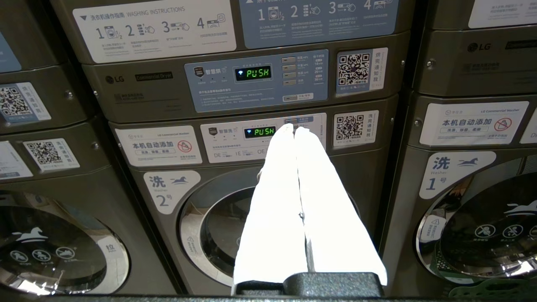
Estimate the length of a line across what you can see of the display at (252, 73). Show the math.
True span: about 7.1 cm
Opposite edges: (235, 75), (271, 71)
Span in the image = sqrt((271 - 235)^2 + (75 - 71)^2) = 36 px
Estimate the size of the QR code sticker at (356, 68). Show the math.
True span: about 6.3 cm
Opposite edges: (338, 70), (369, 68)
Span in the image = sqrt((369 - 338)^2 + (70 - 68)^2) = 31 px
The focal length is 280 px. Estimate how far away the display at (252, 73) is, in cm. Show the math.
Distance from the camera = focal length * true span / span in the image = 280 * 7.1 / 36 = 55.2 cm
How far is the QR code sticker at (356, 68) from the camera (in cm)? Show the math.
Distance from the camera = focal length * true span / span in the image = 280 * 6.3 / 31 = 56.9 cm
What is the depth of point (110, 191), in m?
0.76
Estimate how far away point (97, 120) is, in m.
0.67
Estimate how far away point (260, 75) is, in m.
0.56
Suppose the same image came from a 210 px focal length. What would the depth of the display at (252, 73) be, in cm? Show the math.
Distance from the camera = focal length * true span / span in the image = 210 * 7.1 / 36 = 41.4 cm
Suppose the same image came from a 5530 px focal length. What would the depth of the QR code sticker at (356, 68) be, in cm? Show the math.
Distance from the camera = focal length * true span / span in the image = 5530 * 6.3 / 31 = 1123.8 cm
